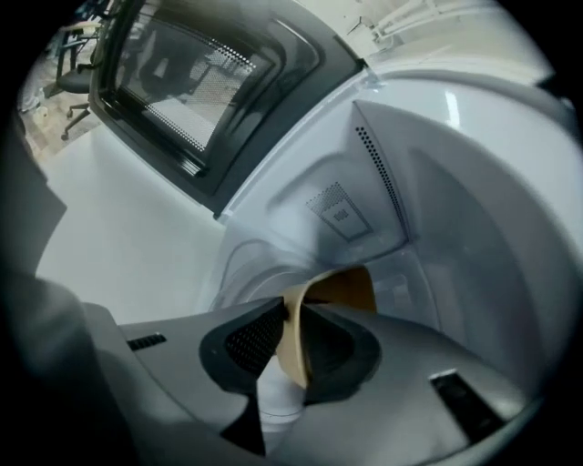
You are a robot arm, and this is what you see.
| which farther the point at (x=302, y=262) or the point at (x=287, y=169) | point at (x=302, y=262) |
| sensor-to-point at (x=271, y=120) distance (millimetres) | 108 |
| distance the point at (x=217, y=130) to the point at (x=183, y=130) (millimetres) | 50 |
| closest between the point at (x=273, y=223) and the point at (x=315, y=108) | point at (x=315, y=108) |
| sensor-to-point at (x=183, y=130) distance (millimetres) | 116 |
